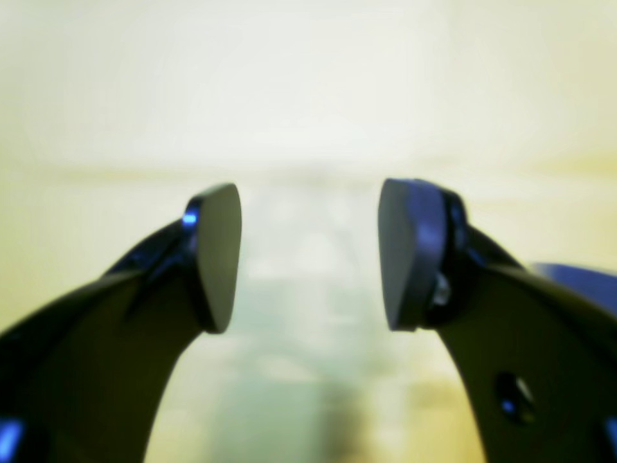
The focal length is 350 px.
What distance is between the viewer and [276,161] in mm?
234

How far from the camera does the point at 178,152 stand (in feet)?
0.812

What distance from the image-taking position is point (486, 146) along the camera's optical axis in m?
0.207

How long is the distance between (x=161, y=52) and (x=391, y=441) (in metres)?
0.309

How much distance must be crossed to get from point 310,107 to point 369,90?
0.133ft

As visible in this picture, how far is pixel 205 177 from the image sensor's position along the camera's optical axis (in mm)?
238

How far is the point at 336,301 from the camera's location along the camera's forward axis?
0.668 feet

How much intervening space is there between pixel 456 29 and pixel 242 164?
0.546 ft

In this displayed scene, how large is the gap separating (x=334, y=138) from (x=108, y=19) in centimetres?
22.5

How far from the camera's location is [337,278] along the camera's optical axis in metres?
0.207

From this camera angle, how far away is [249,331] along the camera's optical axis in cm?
20.9

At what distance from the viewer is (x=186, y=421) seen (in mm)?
197

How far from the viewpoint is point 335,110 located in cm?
23.4

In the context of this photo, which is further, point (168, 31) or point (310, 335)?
point (168, 31)

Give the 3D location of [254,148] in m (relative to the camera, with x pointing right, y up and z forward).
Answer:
(-0.036, 0.057, 0.240)

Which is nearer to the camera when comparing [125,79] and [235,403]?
[235,403]

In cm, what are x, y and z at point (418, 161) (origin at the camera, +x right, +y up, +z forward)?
(6.7, 4.3, 21.3)

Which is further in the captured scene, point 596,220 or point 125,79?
point 125,79

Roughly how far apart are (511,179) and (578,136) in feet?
0.149

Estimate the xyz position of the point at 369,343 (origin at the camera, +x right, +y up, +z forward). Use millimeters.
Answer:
(34, -63, 195)

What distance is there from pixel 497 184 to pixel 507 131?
34mm
